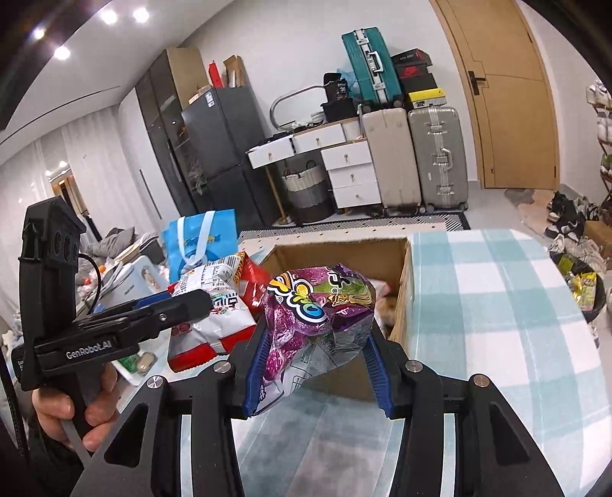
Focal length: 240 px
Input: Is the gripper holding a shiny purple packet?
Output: Yes, a shiny purple packet is held between its jaws.
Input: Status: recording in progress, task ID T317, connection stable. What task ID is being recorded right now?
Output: T317
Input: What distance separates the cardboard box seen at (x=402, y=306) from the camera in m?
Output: 0.18 m
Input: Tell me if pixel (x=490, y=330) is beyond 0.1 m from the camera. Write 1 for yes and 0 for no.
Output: 1
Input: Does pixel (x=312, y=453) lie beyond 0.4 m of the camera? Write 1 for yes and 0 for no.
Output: 0
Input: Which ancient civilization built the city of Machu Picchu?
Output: Machu Picchu was built by the Inca.
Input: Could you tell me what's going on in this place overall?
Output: A hand-held gripper is working over a table with a checkered cloth, where snack packets and an open cardboard box sit. Behind it is a lived-in room with suitcases, a white desk, a dark fridge and shoes near the door.
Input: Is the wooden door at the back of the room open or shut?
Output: Shut
